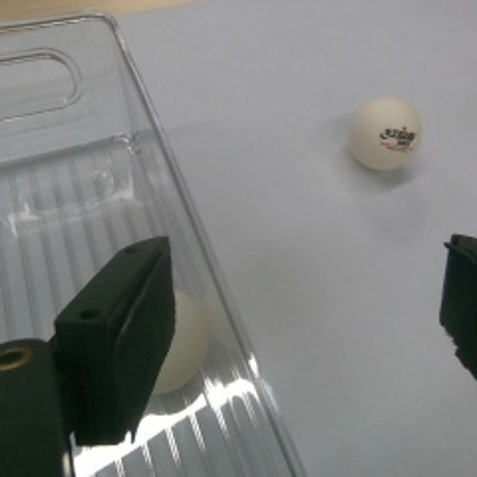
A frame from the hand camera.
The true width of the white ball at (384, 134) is 36 mm.
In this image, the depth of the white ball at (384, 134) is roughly 221 mm.
